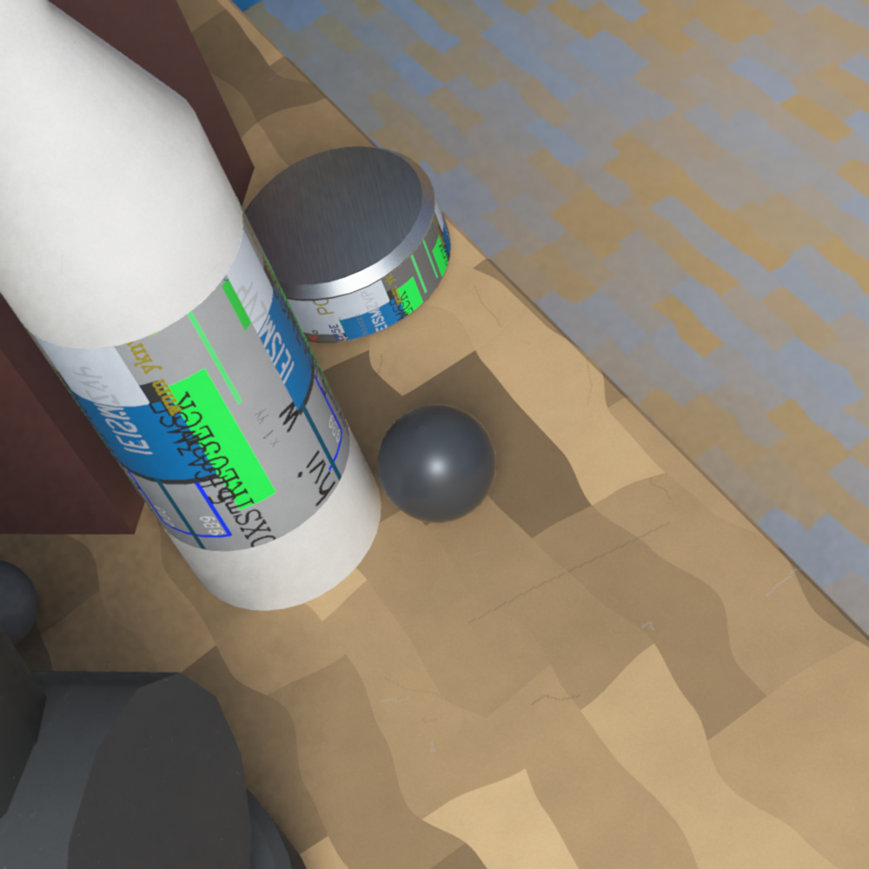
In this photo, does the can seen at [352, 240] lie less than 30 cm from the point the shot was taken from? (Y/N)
N.

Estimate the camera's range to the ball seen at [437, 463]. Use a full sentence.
Along the camera's viewing axis, the ball seen at [437, 463] is 56.4 cm out.

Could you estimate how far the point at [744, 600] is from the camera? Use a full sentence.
Seen from the camera, the point at [744, 600] lies at a depth of 54.4 cm.

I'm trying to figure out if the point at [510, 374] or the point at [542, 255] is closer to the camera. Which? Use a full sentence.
Depth-wise, of the point at [510, 374] and the point at [542, 255], the nearer is the point at [510, 374].

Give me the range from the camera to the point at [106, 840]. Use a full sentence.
The distance from the camera to the point at [106, 840] is 39.6 cm.

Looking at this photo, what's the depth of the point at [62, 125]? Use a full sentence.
Looking through the camera, the point at [62, 125] is about 43.3 cm away.

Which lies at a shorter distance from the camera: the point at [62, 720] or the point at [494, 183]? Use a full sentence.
When the point at [62, 720] and the point at [494, 183] are compared by distance to the camera, the closer is the point at [62, 720].

